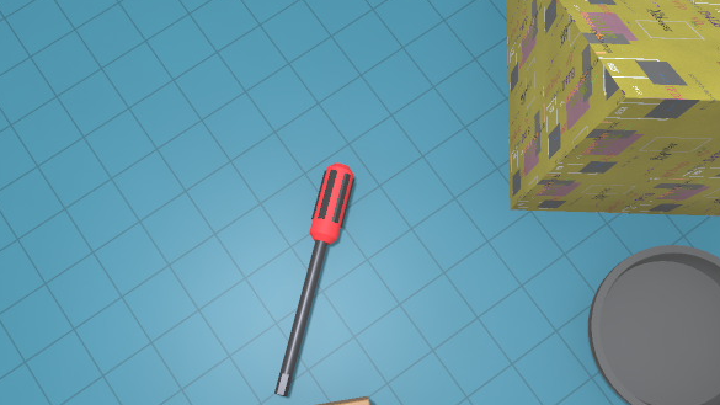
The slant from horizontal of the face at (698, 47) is 38 degrees.
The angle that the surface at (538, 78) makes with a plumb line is 0 degrees.
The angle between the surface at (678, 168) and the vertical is 0 degrees.
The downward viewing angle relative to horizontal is 75 degrees.
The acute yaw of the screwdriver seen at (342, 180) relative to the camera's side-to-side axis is 76 degrees.
